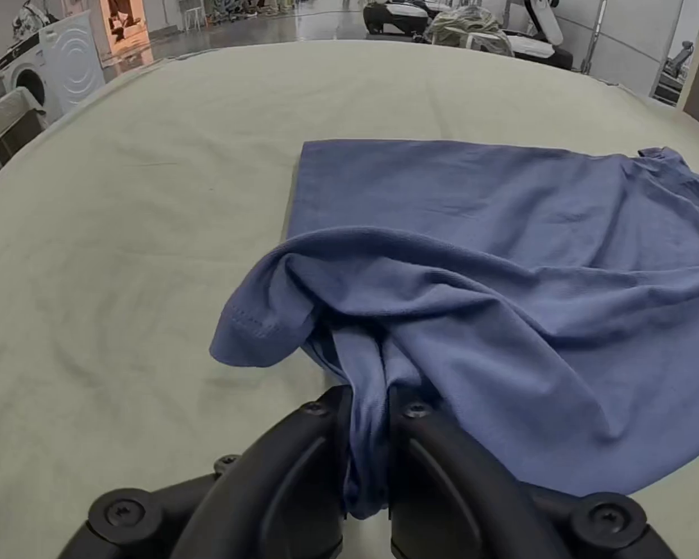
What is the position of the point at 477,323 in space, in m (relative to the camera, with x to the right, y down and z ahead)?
(0.066, 0.024, 0.157)

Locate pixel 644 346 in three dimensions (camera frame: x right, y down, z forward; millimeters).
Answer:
(191, 49, 146)

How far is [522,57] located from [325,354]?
255.2 centimetres

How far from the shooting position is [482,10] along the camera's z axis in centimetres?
98.4

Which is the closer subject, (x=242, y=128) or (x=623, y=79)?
(x=242, y=128)

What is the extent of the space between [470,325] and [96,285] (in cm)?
25.6

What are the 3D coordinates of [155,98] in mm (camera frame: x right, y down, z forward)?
(-366, -323, 457)

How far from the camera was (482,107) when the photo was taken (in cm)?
37.1

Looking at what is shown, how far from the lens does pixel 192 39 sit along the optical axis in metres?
3.890

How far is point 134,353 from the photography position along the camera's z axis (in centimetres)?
16.3

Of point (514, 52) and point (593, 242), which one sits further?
point (514, 52)

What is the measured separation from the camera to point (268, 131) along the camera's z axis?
0.320 m

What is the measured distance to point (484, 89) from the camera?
42.9 cm

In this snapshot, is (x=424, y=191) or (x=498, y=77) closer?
(x=424, y=191)

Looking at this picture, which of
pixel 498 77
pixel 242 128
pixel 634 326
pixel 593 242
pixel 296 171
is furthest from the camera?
pixel 498 77

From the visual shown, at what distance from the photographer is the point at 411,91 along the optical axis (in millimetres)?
401

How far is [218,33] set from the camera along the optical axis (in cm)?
390.9

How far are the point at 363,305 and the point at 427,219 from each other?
0.097 metres

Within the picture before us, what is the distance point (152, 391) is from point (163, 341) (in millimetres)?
31

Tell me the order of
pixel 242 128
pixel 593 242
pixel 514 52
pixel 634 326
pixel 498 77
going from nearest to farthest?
1. pixel 634 326
2. pixel 593 242
3. pixel 242 128
4. pixel 498 77
5. pixel 514 52

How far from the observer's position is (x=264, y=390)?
0.504ft

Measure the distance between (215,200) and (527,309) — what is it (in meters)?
0.244

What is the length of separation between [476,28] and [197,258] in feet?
4.771
